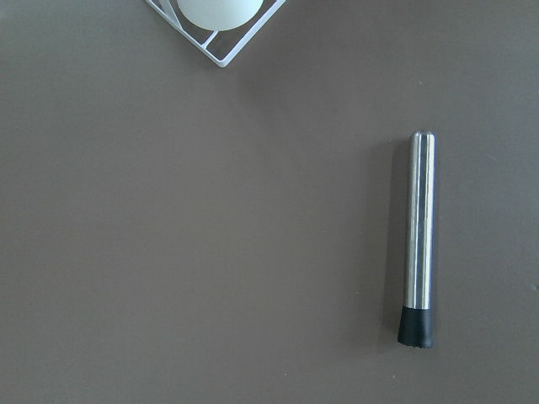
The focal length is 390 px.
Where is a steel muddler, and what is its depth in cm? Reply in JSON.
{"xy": [418, 236], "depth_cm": 38.1}
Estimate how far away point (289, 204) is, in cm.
39.6
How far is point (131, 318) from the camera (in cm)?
39.2
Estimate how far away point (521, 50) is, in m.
0.401
